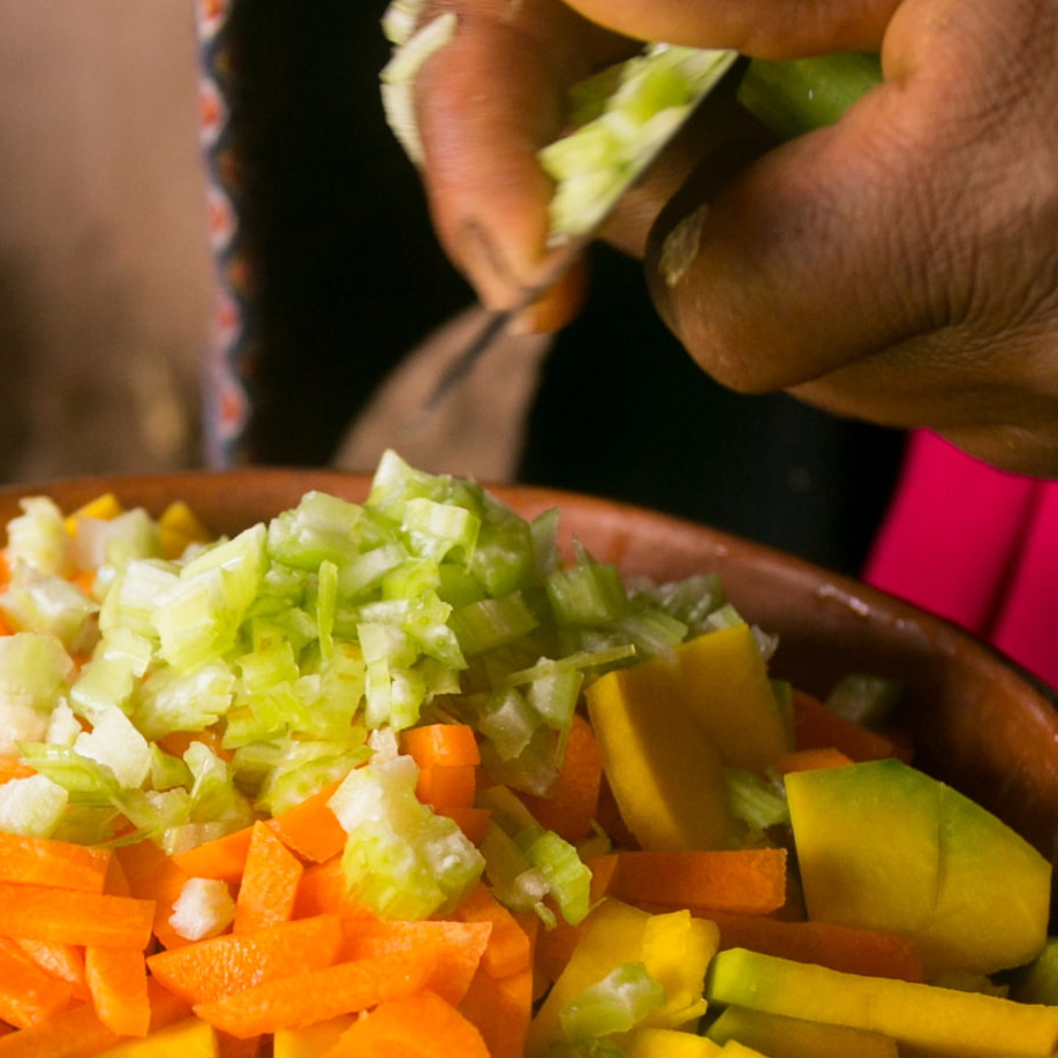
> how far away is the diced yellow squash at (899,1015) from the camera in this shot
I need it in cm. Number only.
29.3
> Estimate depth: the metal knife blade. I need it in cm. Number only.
28.2
